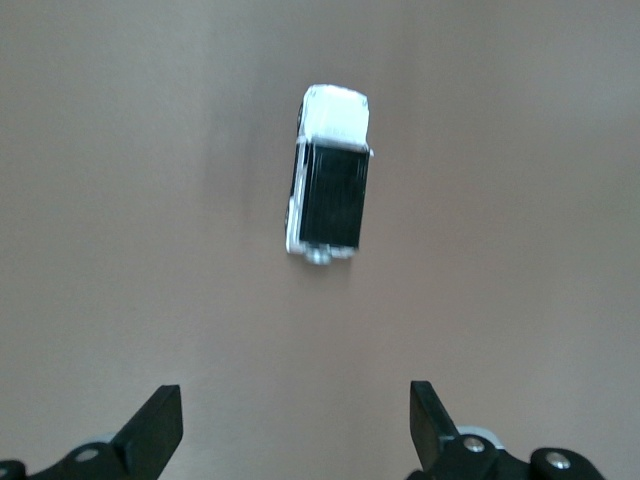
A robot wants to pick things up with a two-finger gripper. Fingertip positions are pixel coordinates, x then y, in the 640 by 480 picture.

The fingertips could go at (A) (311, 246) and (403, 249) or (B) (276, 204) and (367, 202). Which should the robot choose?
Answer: B

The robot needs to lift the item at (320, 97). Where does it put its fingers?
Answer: [[279, 171], [371, 183]]

